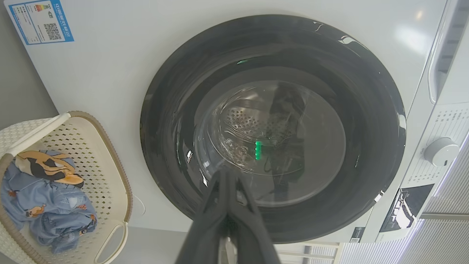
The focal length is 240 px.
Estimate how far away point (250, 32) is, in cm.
33.5
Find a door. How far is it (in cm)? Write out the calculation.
Position in the image: (360, 124)
Endpoints: (147, 90), (398, 161)
Apparent size = sqrt((398 - 147)^2 + (161 - 90)^2) = 261 px
Physical size: about 45.1 cm
Depth = focal length * physical size / apparent size = 240 * 45.1 / 261 = 41.5 cm
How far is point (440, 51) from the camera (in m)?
0.347
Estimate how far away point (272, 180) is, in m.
0.550
